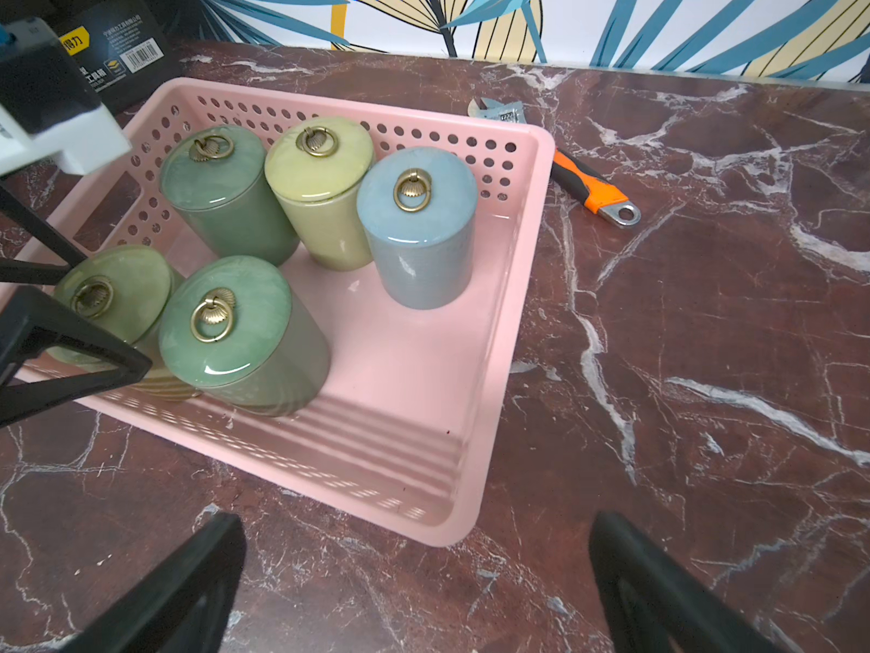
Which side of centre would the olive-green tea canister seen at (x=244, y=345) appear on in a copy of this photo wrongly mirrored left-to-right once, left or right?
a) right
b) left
a
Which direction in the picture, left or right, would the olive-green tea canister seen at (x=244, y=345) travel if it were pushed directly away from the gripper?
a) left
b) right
a
